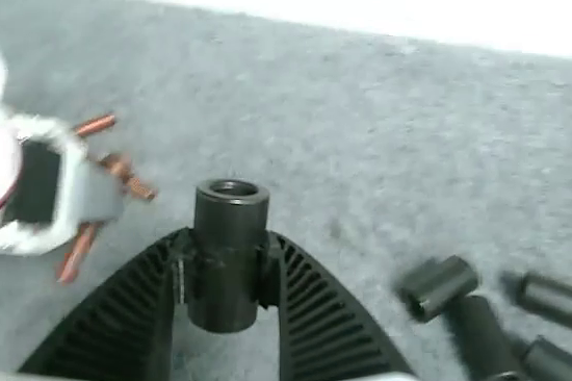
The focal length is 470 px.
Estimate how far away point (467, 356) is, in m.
0.193
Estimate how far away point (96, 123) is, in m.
0.317
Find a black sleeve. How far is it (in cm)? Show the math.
Position in the image: (230, 217)
Edge pixels: (219, 332), (235, 179)
Apparent span = √((235 − 219)² + (332 − 179)²) = 154 px
True span ≈ 4.0 cm
Distance = focal length × true span / apparent span = 470 × 4.0 / 154 = 12.2 cm
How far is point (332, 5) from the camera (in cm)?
43.2
